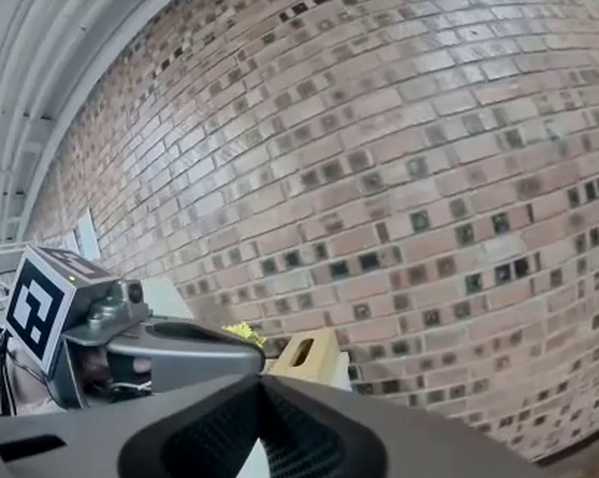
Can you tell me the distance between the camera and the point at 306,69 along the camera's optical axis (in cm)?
54.1

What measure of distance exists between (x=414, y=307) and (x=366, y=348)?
16.6 centimetres

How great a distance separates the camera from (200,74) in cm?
63.0

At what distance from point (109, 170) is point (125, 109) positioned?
301mm

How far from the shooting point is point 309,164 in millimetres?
562

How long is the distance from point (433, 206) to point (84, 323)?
61.1 centimetres

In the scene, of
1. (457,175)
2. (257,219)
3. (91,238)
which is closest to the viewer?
(457,175)

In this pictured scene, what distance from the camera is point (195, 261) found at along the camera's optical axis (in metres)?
0.686

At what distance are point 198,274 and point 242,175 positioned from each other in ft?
1.187

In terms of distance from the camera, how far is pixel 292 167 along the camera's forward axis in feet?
1.884

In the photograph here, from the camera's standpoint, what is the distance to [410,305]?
515 millimetres

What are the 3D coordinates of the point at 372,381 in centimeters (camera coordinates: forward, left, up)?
(54.7, -21.7, -39.5)

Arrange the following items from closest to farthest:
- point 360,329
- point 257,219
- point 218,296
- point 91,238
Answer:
point 360,329 → point 257,219 → point 218,296 → point 91,238

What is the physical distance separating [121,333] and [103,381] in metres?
0.038

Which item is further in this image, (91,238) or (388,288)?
(91,238)

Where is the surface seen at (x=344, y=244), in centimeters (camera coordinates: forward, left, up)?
(55.2, -11.1, -1.2)

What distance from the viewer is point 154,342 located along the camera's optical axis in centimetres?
10.9

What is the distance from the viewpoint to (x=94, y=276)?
4.67 inches

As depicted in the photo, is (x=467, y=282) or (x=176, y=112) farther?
(x=176, y=112)

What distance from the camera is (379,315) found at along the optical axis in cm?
53.8

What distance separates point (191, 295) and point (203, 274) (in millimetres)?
103

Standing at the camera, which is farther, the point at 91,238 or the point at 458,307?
the point at 91,238

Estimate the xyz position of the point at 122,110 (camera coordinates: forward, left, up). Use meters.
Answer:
(0.755, 0.782, 0.622)
